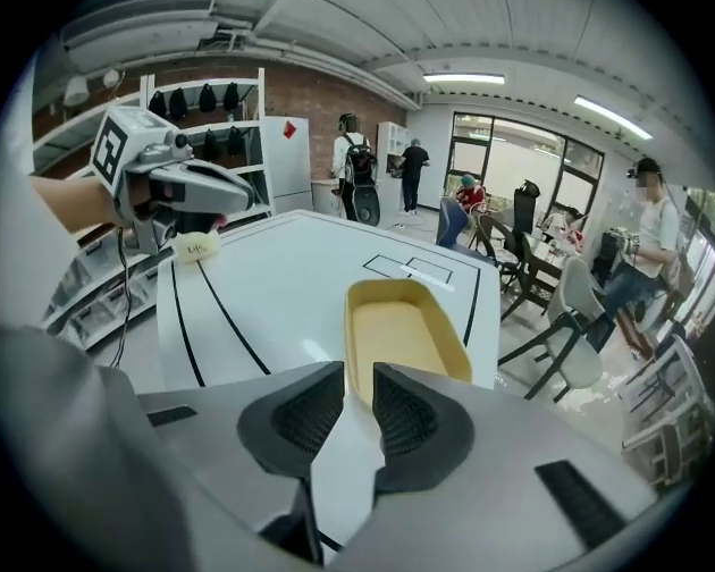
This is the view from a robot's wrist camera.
In the actual world, the point at (291, 259) is how far from the point at (212, 348) in metres?
0.249
In the actual world, the point at (516, 265) is how far from the point at (364, 179) in metres?
1.709
In the actual world, the point at (385, 245) is how far from the point at (218, 312) in metres?
0.399
